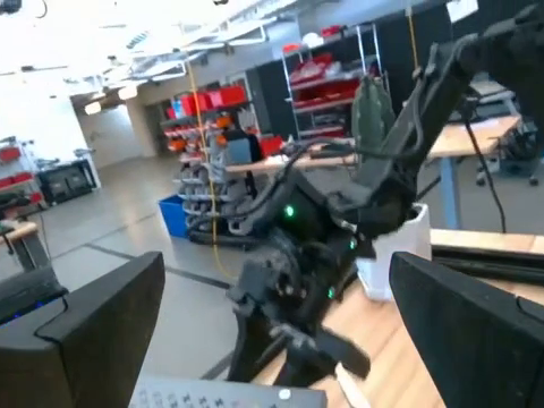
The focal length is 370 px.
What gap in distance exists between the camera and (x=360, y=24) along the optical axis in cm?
437.9

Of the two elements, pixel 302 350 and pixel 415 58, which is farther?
pixel 415 58

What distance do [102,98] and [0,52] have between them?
4.231 feet

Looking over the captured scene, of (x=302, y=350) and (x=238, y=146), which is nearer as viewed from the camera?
(x=302, y=350)

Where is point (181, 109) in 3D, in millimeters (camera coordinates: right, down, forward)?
(-794, -826, 3168)

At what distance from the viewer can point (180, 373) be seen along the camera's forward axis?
1861 mm

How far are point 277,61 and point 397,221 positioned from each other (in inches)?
203.10

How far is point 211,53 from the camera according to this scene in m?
5.409

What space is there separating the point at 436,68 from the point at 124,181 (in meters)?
5.453

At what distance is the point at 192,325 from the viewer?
2255mm

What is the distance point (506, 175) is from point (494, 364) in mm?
3881

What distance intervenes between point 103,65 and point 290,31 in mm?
2688

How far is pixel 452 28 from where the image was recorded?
3930 mm

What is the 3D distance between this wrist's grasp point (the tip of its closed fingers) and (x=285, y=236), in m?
0.266

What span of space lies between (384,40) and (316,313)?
181.31 inches

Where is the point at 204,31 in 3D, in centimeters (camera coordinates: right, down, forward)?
(-97.4, -247.0, 519.4)

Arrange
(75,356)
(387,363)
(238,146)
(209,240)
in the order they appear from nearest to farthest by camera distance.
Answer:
(75,356) → (387,363) → (238,146) → (209,240)

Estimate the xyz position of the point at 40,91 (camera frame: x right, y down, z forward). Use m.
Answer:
(-3.135, -1.523, 4.725)

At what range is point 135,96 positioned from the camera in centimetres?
531.4

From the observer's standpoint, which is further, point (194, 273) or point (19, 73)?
point (19, 73)

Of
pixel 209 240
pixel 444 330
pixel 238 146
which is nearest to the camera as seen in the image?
pixel 444 330

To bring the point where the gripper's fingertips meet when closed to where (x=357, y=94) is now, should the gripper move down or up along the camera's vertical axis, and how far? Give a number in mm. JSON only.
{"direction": "up", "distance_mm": 199}

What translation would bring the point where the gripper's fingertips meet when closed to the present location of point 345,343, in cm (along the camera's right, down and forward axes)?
(6.1, 10.3, 21.4)

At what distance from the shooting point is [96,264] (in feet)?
11.875

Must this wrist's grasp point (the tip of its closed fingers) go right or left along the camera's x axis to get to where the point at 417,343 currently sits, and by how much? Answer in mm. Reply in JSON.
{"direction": "right", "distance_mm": 35}

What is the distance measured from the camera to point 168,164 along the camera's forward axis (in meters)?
5.548

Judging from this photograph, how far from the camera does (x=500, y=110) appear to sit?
2.830 m
